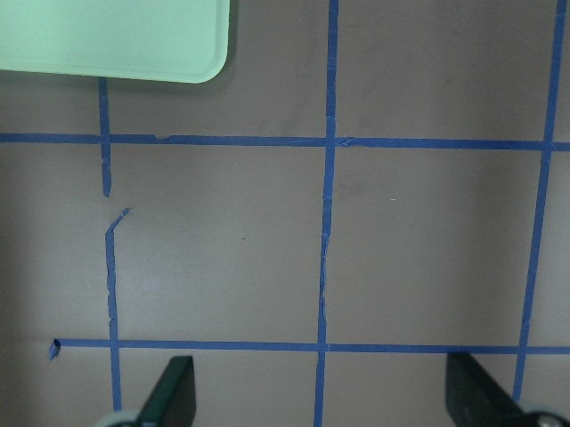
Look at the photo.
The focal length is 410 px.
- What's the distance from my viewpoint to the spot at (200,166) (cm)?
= 45.1
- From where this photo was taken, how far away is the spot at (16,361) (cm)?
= 48.8
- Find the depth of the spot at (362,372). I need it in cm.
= 49.1
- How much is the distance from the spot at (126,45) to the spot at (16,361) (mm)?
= 388
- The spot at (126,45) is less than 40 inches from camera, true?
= yes
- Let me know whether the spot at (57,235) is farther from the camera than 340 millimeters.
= yes
